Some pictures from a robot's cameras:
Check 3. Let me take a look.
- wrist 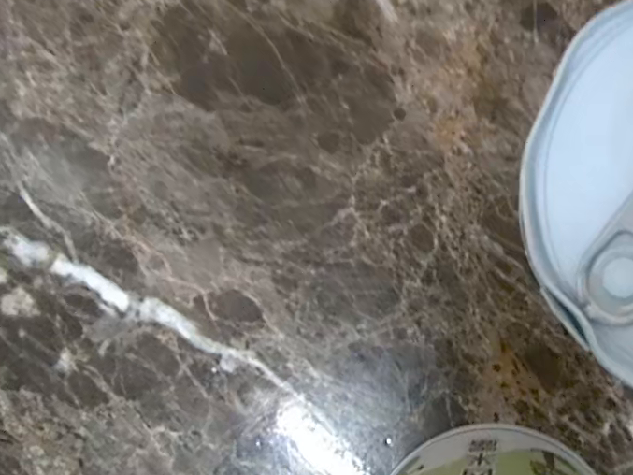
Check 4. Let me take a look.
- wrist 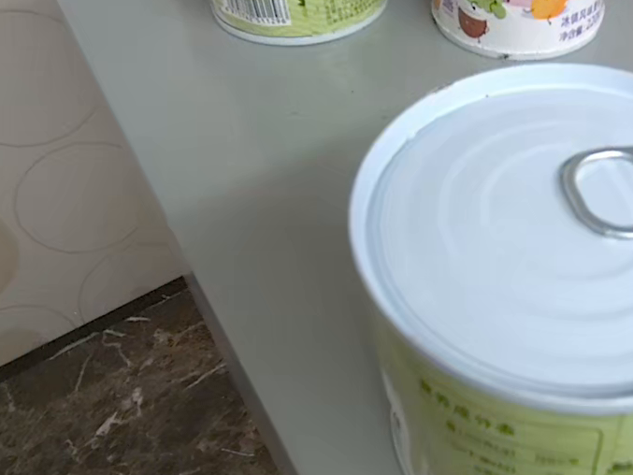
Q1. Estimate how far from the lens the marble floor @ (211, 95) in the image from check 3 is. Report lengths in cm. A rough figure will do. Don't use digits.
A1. nineteen centimetres

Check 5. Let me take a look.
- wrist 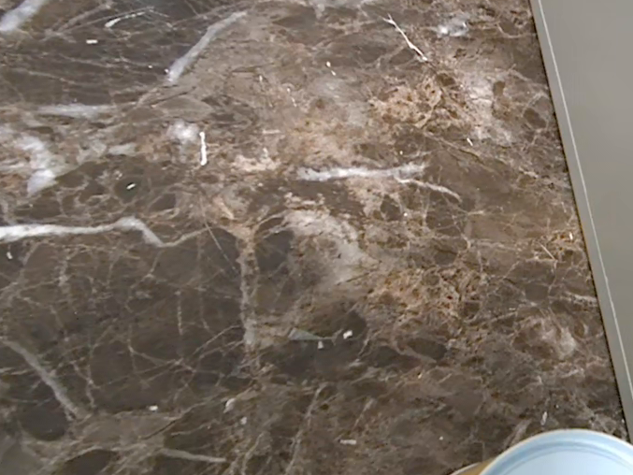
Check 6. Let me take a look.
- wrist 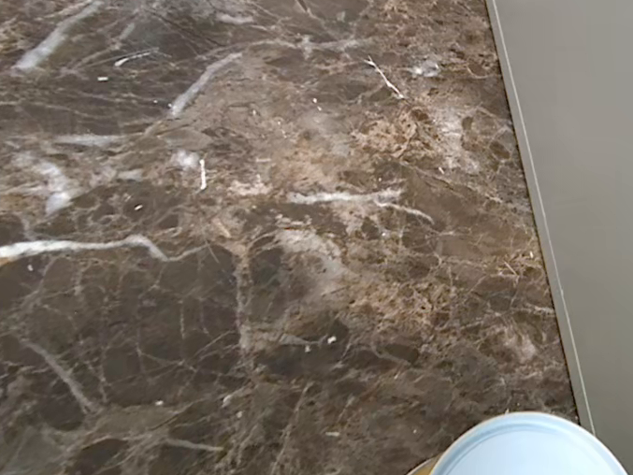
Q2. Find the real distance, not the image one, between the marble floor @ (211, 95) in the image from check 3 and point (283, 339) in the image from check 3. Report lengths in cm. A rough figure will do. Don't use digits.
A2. seven centimetres

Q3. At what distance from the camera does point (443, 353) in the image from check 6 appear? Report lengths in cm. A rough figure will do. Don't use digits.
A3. twenty-five centimetres

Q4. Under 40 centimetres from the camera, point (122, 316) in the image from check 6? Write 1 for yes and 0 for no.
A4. 1

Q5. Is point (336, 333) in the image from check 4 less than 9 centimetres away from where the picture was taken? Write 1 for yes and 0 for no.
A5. 0

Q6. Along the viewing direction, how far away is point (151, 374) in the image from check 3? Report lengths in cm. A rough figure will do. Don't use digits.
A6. twenty centimetres

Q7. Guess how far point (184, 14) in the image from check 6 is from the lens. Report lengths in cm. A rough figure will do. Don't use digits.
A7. thirty-one centimetres

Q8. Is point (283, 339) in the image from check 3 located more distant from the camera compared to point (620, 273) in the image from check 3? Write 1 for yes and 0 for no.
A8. 1

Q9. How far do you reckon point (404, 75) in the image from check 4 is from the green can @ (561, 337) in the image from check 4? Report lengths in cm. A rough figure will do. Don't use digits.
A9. seventeen centimetres

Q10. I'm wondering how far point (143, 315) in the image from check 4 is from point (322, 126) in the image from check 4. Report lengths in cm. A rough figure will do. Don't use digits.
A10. forty-eight centimetres

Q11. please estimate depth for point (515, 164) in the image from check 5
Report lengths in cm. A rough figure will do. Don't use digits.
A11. twenty-five centimetres

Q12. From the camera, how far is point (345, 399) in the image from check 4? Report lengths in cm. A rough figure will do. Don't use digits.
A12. fifteen centimetres

